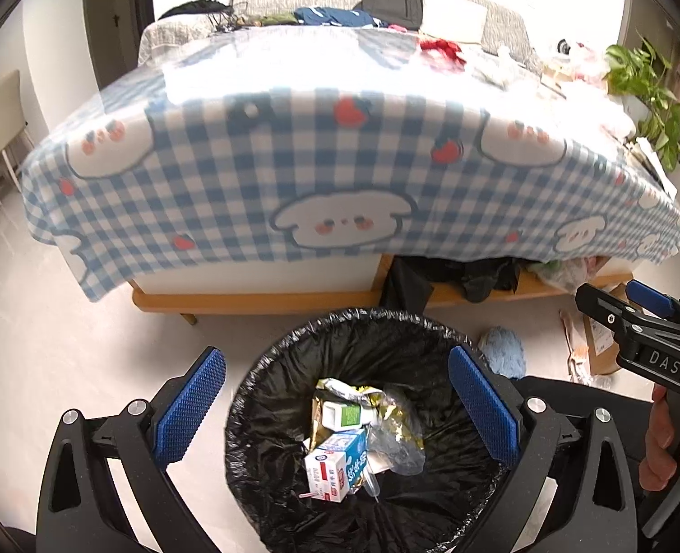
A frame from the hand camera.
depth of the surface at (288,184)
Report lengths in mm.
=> 205mm
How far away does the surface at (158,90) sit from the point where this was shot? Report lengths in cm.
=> 16.1cm
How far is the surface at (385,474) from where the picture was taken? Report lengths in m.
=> 0.362m
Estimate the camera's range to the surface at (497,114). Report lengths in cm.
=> 16.2cm
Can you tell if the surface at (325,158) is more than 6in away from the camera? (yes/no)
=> yes
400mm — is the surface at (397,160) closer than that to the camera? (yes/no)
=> yes
